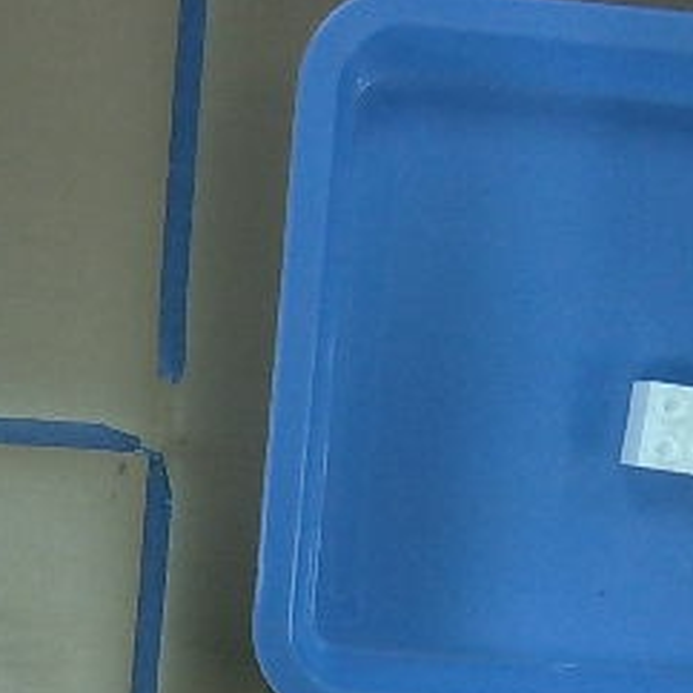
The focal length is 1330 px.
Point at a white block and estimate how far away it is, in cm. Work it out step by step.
Location: (677, 433)
Edge pixels: (671, 472), (684, 387)
Span in pixels = sqrt((684 - 671)**2 + (472 - 387)**2) = 86 px
Actual span ~ 3.2 cm
Depth = focal length * actual span / span in pixels = 1330 * 3.2 / 86 = 49.5 cm
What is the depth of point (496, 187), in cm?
50.3
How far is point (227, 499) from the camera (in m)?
0.509
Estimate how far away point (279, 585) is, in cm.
48.5
